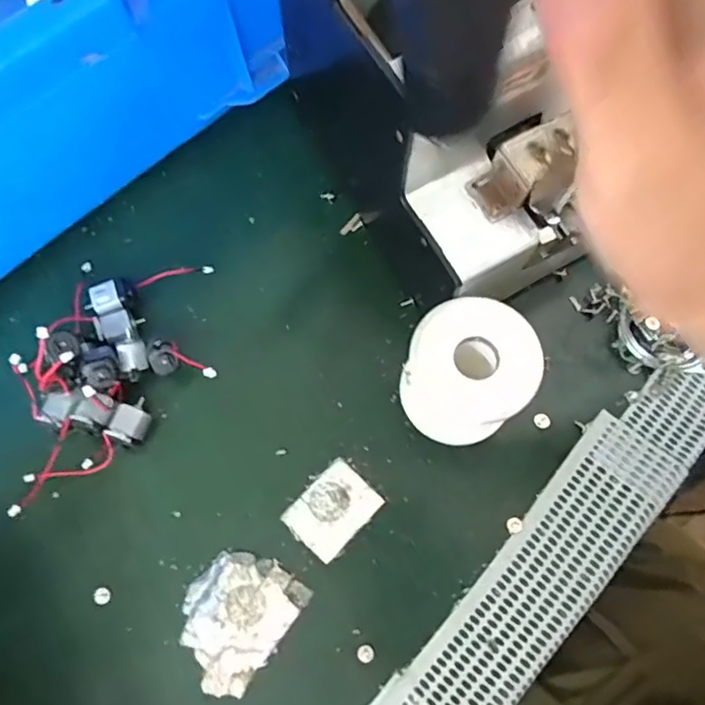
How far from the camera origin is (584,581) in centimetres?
30.9

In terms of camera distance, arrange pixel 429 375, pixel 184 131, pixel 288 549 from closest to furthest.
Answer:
1. pixel 429 375
2. pixel 288 549
3. pixel 184 131

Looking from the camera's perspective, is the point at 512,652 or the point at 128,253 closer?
the point at 512,652

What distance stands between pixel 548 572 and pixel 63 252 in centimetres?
34.2

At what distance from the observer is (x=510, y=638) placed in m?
0.302

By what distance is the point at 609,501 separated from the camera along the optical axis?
323 millimetres

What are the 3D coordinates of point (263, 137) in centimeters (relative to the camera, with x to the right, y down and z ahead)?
(-5.8, -14.1, 38.5)

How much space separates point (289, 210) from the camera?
14.99 inches

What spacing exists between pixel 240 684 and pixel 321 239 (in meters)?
0.256

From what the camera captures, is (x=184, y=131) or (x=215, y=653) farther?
(x=184, y=131)

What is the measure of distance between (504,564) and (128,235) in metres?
0.298

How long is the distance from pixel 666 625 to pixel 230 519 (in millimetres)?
259

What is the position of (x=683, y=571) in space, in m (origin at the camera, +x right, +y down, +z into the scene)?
(0.240, 0.159, 0.425)

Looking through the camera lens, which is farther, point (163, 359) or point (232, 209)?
point (232, 209)

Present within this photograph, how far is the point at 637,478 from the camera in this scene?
1.068ft

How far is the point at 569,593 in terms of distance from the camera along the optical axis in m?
0.308

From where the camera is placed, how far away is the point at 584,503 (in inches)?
12.74

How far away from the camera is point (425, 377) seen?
0.955ft

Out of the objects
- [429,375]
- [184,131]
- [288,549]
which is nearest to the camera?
[429,375]

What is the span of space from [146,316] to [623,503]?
0.293 m

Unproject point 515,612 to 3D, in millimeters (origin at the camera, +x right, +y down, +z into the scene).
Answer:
(85, 136, 306)

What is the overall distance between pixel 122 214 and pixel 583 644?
0.382 metres

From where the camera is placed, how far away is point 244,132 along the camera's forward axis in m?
0.385
